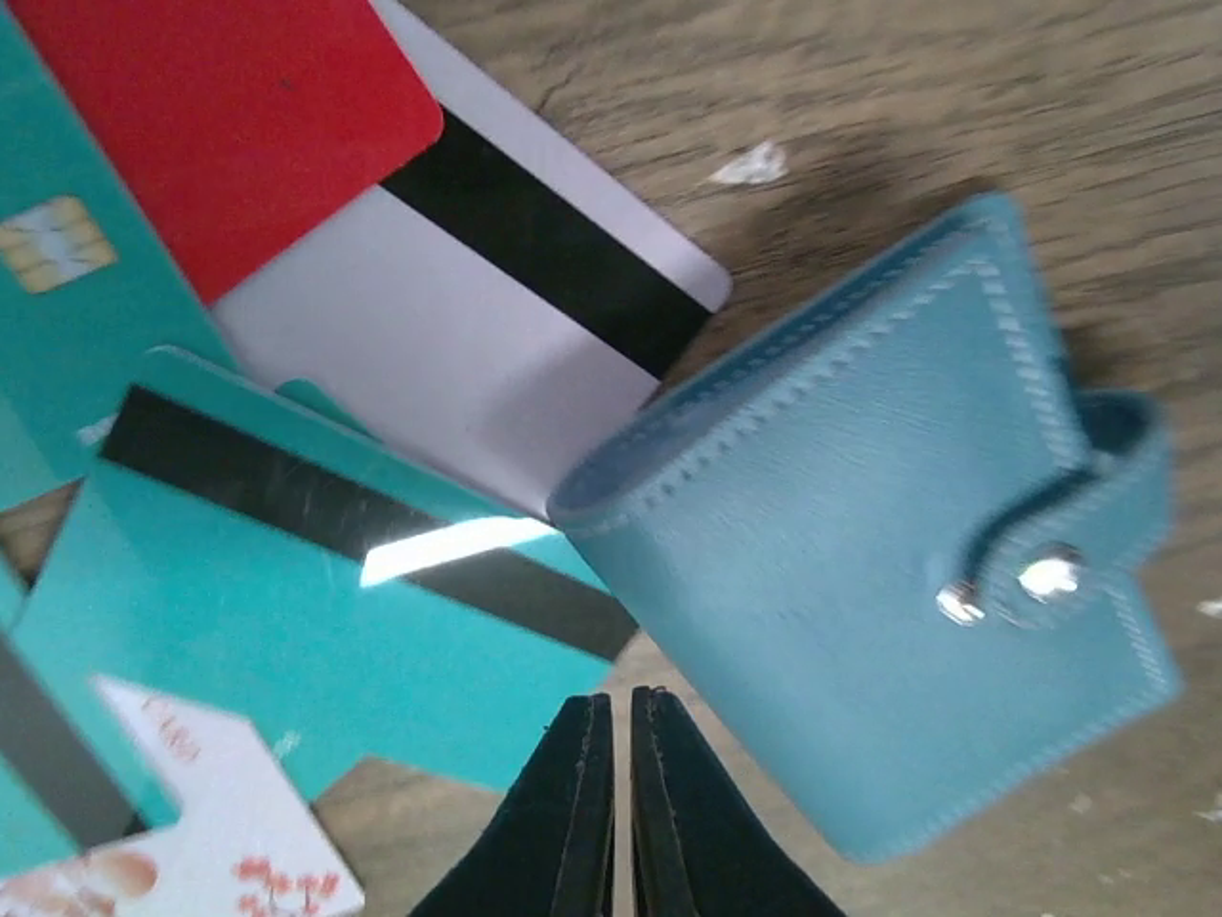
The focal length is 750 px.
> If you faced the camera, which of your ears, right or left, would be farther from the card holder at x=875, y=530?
Right.
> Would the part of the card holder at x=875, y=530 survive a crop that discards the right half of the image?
No.
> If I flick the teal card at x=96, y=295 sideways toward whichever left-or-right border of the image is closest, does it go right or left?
Left.
